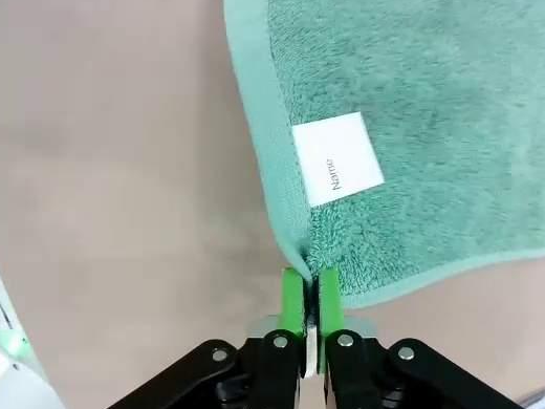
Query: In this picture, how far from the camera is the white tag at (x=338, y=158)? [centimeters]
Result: Roughly 17.3 cm from the viewpoint.
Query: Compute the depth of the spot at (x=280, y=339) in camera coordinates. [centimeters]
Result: Approximately 10.5 cm.
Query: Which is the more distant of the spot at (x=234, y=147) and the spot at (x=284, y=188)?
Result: The spot at (x=234, y=147), it's more distant.
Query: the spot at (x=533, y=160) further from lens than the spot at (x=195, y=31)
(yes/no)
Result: Yes
